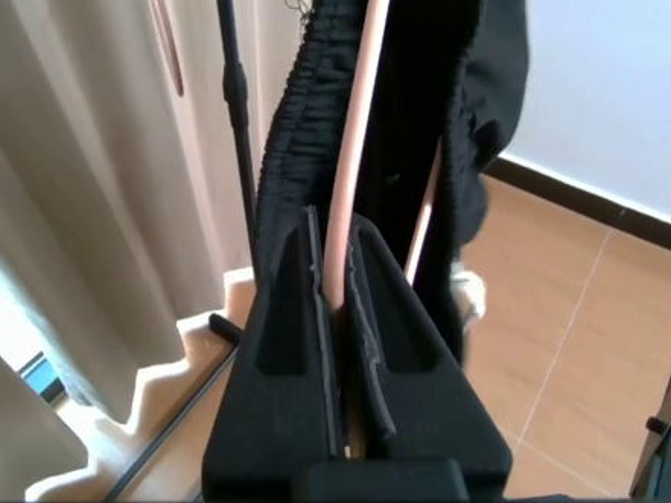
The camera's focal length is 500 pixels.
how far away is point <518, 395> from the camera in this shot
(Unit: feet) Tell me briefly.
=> Roughly 4.3 ft from the viewpoint.
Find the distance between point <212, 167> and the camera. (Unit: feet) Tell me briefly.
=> 3.4 ft, roughly.
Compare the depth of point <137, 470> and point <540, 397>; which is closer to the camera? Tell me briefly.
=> point <137, 470>
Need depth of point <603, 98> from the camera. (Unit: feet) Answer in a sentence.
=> The depth is 4.8 ft.
